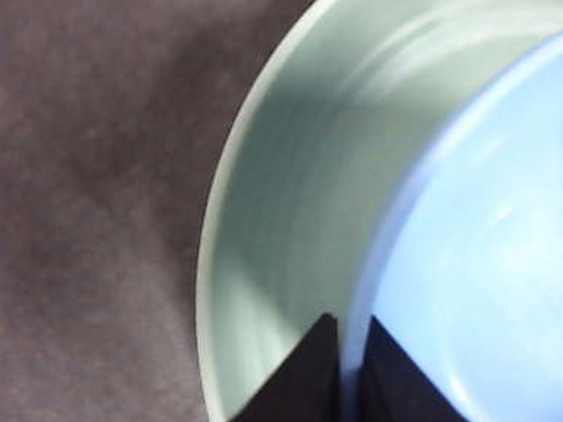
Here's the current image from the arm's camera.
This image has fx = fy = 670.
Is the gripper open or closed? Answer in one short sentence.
The gripper looks nearly closed, with its fingers on either side of a blue rim.

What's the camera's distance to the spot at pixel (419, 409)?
Approximately 0.086 metres.

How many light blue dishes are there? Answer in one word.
One

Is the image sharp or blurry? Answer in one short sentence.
The image is rather blurry.

